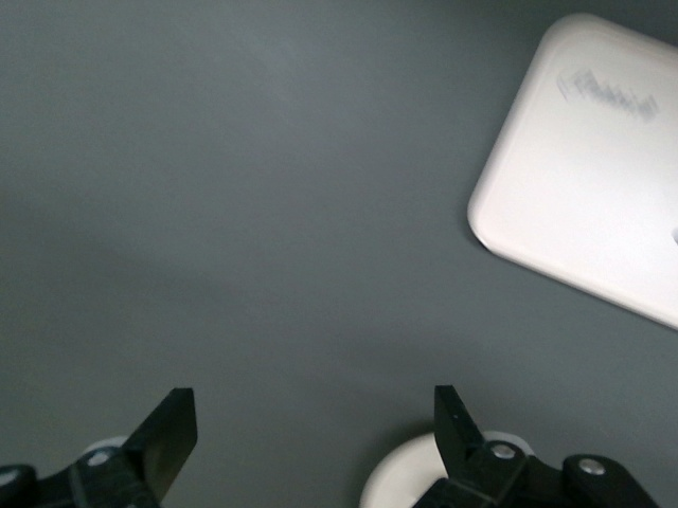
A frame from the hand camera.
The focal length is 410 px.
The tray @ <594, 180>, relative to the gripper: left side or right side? Right
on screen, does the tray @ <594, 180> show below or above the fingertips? Above
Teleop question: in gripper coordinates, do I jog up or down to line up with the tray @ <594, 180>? Up
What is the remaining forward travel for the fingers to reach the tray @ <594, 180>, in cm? 22.9 centimeters
